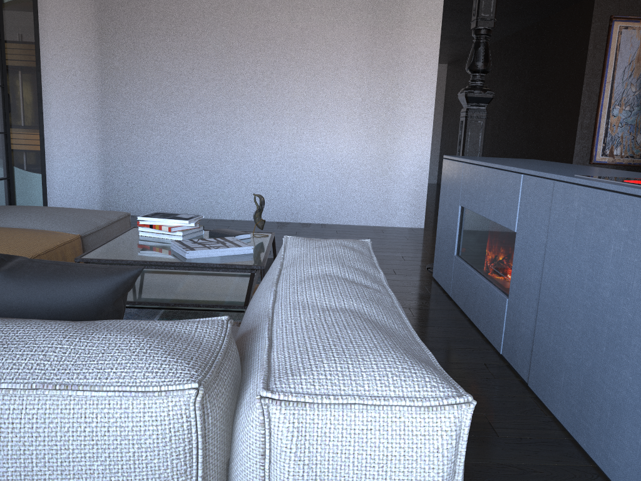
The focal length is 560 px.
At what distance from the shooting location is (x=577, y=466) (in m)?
1.67

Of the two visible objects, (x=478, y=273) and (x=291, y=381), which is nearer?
(x=291, y=381)

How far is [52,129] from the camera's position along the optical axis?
562 centimetres

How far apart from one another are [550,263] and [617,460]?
71 cm

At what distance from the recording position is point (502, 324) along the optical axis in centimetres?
248

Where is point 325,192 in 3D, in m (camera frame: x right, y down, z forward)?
(0.05, -0.54, 5.82)

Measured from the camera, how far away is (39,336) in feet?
2.48

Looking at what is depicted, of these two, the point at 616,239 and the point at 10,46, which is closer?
the point at 616,239

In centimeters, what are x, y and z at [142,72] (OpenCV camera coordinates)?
(-177, -171, 553)

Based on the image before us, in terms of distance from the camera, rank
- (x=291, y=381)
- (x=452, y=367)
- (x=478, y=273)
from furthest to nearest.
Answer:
1. (x=478, y=273)
2. (x=452, y=367)
3. (x=291, y=381)

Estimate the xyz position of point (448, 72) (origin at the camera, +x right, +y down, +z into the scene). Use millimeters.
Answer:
(2568, -3431, 11134)

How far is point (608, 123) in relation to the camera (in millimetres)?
5698

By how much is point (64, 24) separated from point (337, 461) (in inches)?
232

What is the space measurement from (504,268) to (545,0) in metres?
4.52

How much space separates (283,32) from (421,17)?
1372 millimetres

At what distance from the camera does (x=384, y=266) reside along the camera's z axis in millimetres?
4106

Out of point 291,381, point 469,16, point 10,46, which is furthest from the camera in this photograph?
point 469,16

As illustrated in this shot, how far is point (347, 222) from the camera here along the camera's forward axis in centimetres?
589

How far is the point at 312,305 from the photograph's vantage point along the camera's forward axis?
969 millimetres

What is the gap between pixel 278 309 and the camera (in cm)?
100

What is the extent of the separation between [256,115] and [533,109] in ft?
11.6

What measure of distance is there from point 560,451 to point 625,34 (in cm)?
519

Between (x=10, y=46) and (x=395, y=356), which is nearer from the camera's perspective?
(x=395, y=356)
